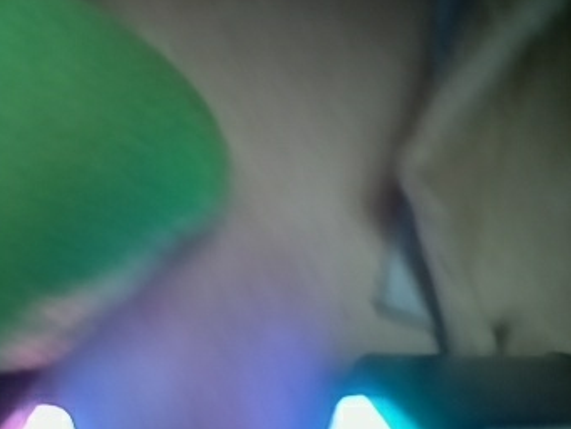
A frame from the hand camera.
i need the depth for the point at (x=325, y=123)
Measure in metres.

approx. 0.066 metres

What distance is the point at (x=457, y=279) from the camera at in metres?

approx. 0.066 metres

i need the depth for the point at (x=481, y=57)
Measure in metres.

approx. 0.069 metres

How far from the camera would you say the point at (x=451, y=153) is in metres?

approx. 0.067 metres

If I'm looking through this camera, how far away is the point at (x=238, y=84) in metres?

approx. 0.064 metres

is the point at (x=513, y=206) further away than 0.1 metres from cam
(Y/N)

N

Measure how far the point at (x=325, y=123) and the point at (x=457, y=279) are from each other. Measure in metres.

approx. 0.023 metres

